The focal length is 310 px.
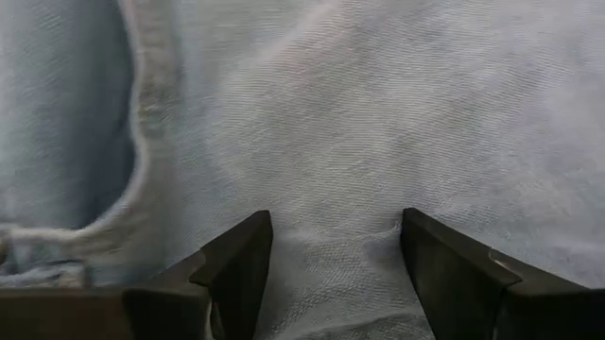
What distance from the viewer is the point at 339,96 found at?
0.380 ft

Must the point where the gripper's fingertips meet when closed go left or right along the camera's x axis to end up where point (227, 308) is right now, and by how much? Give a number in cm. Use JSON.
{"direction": "left", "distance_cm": 2.7}

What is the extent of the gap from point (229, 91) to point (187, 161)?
0.101 feet

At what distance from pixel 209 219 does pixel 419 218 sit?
0.07m

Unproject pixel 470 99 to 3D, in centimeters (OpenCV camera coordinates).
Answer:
(6.2, -2.8, 11.5)

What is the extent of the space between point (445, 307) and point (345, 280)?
0.140 ft

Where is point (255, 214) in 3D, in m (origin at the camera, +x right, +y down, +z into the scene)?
(-0.016, 0.014, 0.102)

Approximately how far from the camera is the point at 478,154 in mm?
112

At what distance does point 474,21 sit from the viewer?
118mm

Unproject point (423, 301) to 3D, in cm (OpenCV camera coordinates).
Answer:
(3.4, 3.7, 8.7)

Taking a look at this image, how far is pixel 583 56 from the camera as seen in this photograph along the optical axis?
11.1 cm

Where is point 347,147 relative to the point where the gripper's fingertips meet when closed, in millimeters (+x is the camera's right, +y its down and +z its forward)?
(5, -28, 3)

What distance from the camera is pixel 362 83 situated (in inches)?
4.56

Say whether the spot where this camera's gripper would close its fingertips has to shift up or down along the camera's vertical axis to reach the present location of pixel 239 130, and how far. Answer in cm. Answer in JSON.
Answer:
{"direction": "up", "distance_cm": 3.4}

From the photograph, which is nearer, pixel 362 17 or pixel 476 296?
pixel 476 296

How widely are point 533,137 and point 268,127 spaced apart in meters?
0.10

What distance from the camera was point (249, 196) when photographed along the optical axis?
0.392 ft

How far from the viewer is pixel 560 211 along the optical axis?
0.11m

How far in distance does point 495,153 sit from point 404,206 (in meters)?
0.04

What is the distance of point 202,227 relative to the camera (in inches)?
4.47

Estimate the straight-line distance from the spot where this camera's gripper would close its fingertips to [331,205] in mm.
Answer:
11

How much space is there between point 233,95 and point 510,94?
0.10 m

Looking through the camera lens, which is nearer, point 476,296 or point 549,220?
point 476,296

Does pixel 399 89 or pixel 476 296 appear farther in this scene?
pixel 399 89

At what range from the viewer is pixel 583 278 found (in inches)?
4.03
